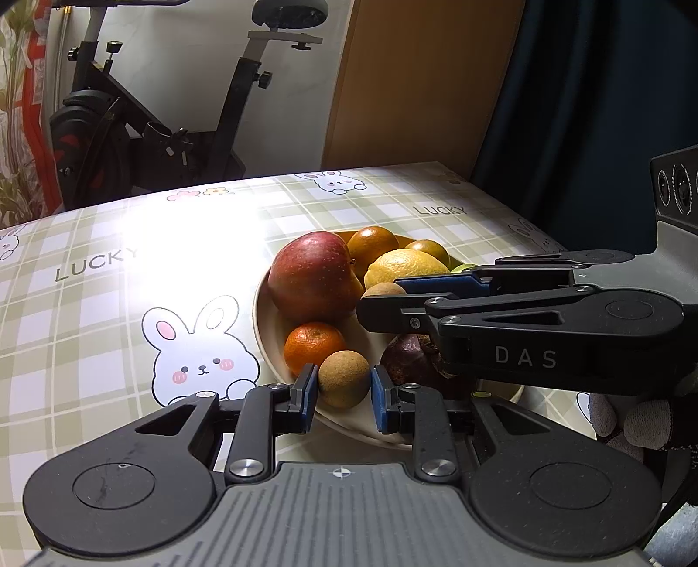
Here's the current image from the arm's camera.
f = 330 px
How much distance separates the camera from the small brown fruit at x=343, y=377?
Estimated at 141 mm.

Distance between the surface at x=264, y=373 and the surface at x=383, y=319 please
~86 mm

Identify whichever of the tangerine at x=313, y=343 and the surface at x=586, y=92 lies farther from the camera.
That's the surface at x=586, y=92.

Determine whether the surface at x=224, y=286 is positioned at a distance of less than 200 mm from the camera. Reply YES or NO.
NO

Estimate the depth separation of the surface at x=264, y=373 relative to the surface at x=619, y=329.
Roughly 127 mm farther from the camera.

I want the one farther from the camera, the surface at x=346, y=226 or the surface at x=383, y=319.
The farther one is the surface at x=346, y=226.

